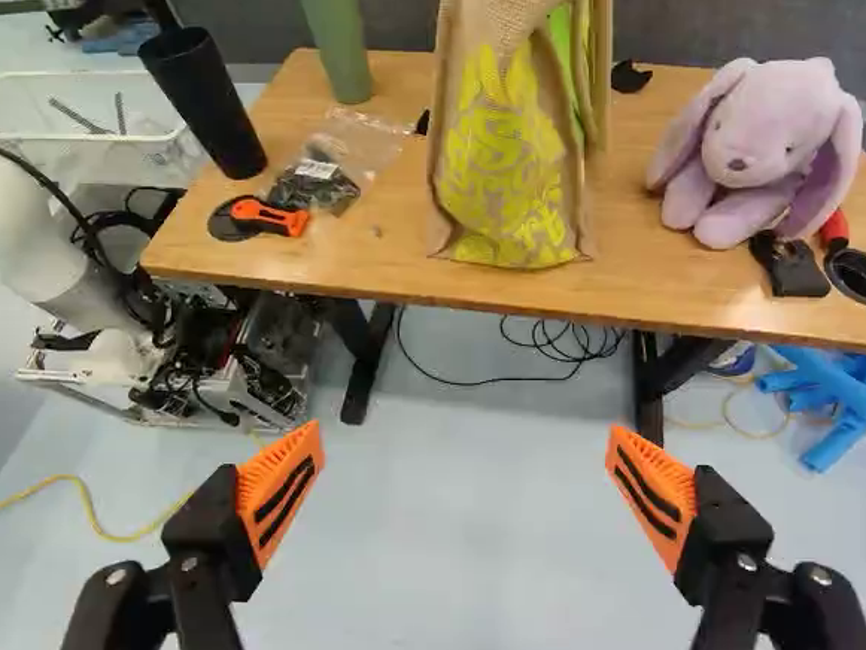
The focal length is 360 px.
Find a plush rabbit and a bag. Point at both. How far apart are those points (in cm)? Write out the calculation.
Plush rabbit: at (763, 157), depth ≈ 36.0 cm
Bag: at (510, 172), depth ≈ 30.9 cm
Difference in the image plane ≈ 27.2 cm
Depth difference = 36.0 - 30.9 = 5.1 cm
Distance = sqrt(difference in the image plane^2 + depth difference^2) = sqrt(27.2^2 + 5.1^2) = 27.7 cm
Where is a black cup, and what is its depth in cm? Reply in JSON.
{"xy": [203, 105], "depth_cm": 45.0}
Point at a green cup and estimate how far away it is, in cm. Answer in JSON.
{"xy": [334, 43], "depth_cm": 55.3}
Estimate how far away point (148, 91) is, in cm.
77.8
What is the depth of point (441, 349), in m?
1.226
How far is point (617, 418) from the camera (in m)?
1.107
